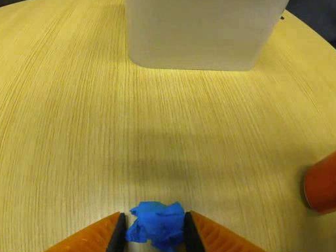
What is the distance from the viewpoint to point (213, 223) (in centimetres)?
12.0

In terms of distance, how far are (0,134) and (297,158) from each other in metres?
0.327

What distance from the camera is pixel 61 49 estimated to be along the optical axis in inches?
10.48

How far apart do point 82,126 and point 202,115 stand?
0.403 ft

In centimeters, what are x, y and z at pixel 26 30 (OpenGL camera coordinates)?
(-27.6, 21.9, -30.3)

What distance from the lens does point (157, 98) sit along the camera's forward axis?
8.87 inches

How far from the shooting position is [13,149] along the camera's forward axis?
0.553ft

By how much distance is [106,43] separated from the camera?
11.02 inches

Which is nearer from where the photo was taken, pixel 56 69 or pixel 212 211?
pixel 212 211

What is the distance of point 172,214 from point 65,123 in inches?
5.58

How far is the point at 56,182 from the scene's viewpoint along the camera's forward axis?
157 millimetres

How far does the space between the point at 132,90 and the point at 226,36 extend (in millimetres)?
131

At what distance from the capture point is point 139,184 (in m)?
0.167

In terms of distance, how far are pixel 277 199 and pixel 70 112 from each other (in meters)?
0.230

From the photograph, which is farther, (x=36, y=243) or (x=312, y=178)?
(x=312, y=178)

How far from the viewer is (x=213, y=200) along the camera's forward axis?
165mm

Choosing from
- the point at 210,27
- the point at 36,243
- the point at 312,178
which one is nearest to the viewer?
the point at 36,243

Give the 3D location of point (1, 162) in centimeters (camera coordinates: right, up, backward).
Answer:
(-16.6, -3.9, -15.8)

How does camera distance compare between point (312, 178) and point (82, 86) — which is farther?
point (82, 86)

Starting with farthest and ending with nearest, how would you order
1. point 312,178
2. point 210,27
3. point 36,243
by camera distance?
point 210,27, point 312,178, point 36,243

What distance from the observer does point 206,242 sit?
98 millimetres

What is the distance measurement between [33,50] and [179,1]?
0.786 feet

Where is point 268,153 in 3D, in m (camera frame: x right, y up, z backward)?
(0.104, -0.032, -0.198)
